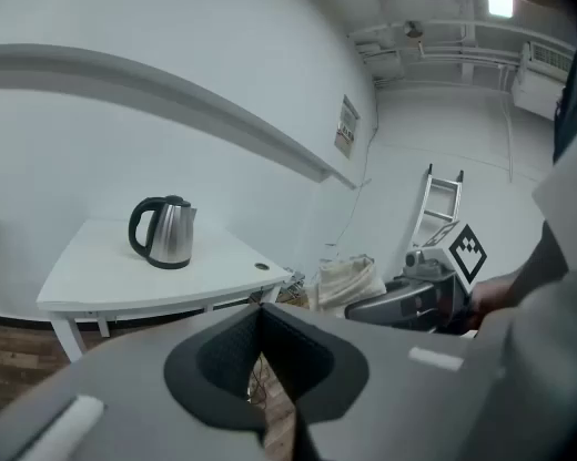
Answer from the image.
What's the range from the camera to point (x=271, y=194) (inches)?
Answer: Estimated at 47.6 inches.
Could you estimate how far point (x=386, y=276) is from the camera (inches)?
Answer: I'd estimate 69.6 inches.
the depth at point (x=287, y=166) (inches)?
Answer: About 48.4 inches.
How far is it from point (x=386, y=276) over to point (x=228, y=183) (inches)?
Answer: ~73.6 inches
